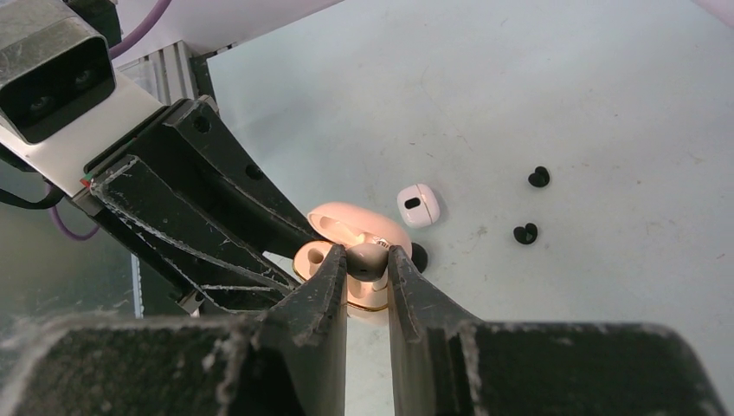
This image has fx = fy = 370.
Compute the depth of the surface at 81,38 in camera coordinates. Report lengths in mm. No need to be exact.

Along the camera's viewing axis, the surface at 81,38 is 130 mm out.

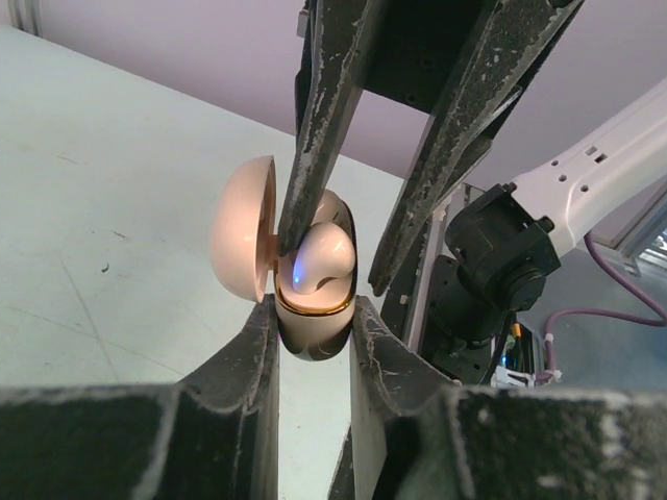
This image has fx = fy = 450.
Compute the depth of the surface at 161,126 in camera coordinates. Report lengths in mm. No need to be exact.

Along the camera's viewing axis, the surface at 161,126 is 603 mm out.

